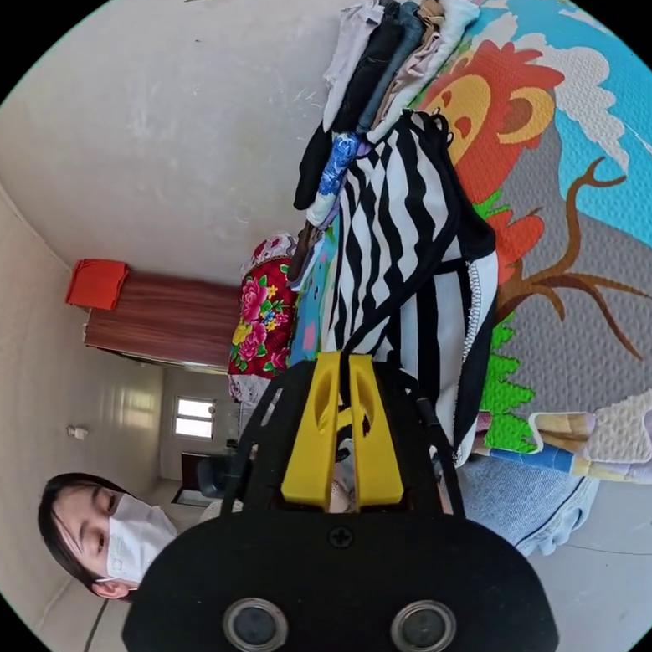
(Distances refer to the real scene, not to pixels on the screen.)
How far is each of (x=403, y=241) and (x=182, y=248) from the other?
7.906ft

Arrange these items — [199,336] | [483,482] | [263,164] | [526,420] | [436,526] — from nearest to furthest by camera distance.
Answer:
[436,526], [526,420], [483,482], [263,164], [199,336]

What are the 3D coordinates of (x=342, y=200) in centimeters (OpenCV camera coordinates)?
(5.7, -47.4, 83.1)

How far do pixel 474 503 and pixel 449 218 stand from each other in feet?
1.243

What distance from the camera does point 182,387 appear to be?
18.060 ft

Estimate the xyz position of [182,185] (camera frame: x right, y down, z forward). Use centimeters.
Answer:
(-102.8, -103.6, 138.7)

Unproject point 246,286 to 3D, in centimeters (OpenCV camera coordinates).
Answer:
(-66.8, -34.0, 193.4)

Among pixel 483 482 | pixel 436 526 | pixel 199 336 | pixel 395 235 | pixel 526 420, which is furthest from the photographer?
pixel 199 336

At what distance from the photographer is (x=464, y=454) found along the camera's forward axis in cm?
22.3

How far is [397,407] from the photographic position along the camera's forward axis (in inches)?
3.16

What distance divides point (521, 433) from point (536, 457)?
0.179ft

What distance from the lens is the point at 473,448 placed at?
234 millimetres

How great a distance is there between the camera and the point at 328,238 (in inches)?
45.24

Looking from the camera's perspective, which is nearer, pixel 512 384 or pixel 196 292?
pixel 512 384

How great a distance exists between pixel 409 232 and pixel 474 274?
199mm

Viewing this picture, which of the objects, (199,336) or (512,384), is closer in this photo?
(512,384)

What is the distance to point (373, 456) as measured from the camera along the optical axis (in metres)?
0.064

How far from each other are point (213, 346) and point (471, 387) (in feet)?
8.678

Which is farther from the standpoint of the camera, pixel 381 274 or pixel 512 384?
pixel 381 274

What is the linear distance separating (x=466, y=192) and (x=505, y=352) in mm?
236

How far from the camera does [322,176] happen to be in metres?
0.863

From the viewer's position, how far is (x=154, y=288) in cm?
242.3

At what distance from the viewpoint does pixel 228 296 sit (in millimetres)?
2659
